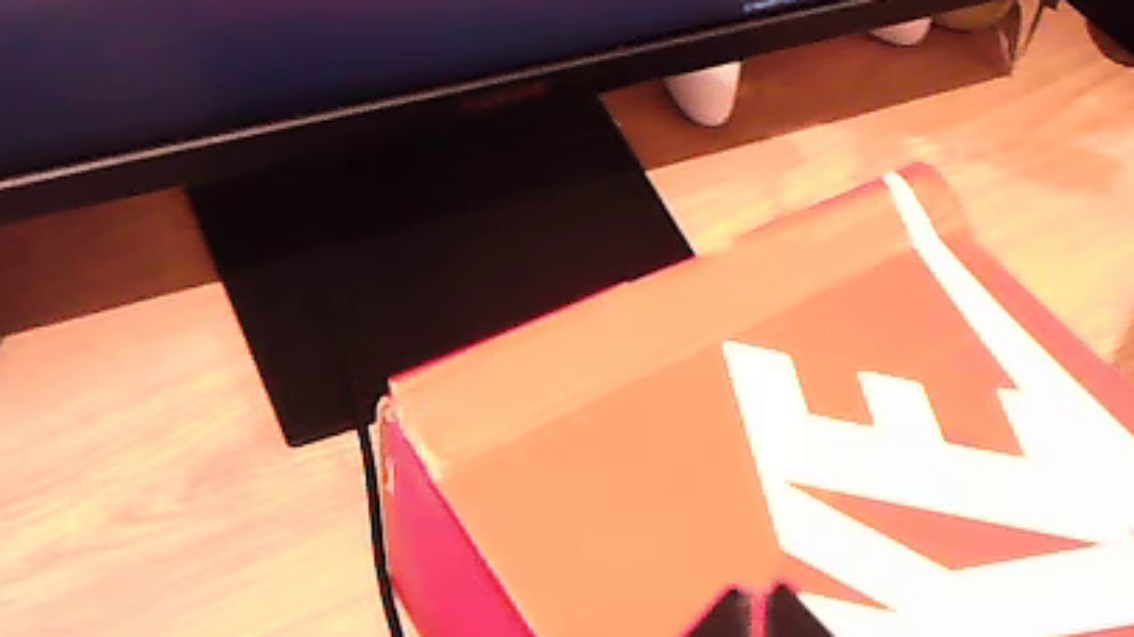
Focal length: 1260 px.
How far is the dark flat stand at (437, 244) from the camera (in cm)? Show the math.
Actual size ≈ 18.5 cm
Opposite edges: (241, 324), (637, 163)
Size in the image = √((637 − 241)² + (324 − 163)²) = 427 px
Distance from the camera = focal length × actual size / size in the image = 1260 × 18.5 / 427 = 54.6 cm
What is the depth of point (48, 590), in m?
0.420
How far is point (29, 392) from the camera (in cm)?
46.1
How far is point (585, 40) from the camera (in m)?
0.428
